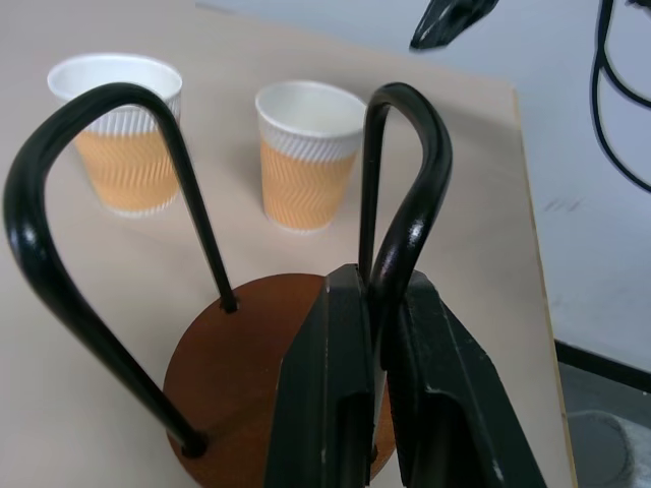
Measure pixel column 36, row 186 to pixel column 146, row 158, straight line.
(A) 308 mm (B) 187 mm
B
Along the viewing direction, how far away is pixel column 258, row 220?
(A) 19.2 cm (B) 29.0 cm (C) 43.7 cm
B
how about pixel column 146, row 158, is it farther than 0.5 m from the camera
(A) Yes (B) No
B
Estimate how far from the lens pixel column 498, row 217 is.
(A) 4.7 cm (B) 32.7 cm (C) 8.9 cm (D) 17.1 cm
B
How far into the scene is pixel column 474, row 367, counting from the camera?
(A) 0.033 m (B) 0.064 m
B
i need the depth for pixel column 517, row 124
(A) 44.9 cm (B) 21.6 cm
A
